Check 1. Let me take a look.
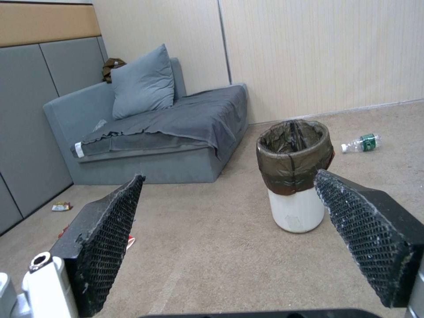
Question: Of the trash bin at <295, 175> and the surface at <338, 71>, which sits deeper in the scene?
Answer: The surface at <338, 71>.

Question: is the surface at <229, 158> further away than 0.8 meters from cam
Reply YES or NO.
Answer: YES.

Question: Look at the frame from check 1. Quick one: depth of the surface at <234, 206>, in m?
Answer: ~1.05 meters.

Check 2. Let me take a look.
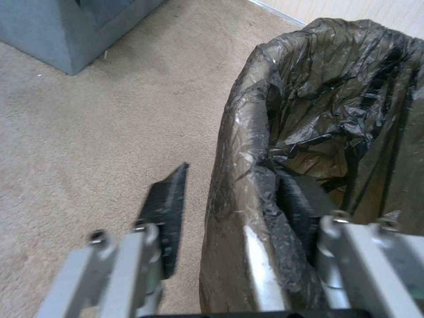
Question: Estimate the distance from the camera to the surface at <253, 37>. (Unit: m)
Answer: ~0.57 meters.

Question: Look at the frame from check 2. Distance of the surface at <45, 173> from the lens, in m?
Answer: ~0.29 meters.

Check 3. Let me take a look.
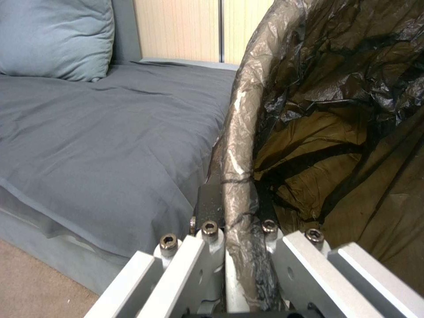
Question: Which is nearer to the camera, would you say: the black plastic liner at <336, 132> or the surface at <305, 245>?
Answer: The surface at <305, 245>.

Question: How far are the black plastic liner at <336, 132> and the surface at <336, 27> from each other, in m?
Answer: ~0.08 meters.

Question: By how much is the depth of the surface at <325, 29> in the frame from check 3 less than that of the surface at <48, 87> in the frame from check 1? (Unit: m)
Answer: 1.59 meters.

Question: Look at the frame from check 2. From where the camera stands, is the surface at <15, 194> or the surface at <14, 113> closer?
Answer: The surface at <15, 194>.

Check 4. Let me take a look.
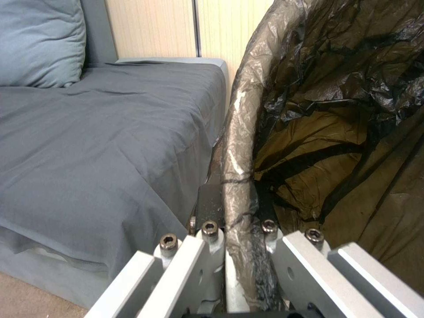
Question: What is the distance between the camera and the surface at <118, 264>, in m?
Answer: ~0.34 meters.

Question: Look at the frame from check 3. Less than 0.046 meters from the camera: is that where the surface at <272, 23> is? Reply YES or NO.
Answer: NO.

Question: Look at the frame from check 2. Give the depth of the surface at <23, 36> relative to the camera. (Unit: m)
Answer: ~0.38 meters.

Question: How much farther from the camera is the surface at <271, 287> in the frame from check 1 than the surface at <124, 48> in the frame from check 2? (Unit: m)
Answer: 0.22 meters.

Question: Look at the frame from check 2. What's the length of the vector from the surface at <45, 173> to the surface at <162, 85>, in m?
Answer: ~0.22 meters.

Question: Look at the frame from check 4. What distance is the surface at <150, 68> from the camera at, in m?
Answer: ~0.88 meters.

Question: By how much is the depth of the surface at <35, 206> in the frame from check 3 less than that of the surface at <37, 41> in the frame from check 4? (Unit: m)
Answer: 0.42 meters.

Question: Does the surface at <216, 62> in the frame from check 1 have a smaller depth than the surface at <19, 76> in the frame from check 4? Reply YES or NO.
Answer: NO.

